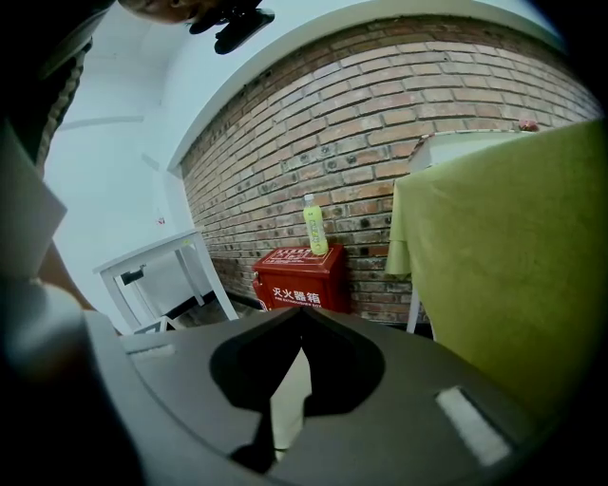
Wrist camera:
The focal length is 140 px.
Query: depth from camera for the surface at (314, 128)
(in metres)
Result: 0.480 m.
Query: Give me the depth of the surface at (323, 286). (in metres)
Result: 0.449 m.
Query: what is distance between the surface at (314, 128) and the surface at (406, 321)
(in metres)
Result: 0.942 m.
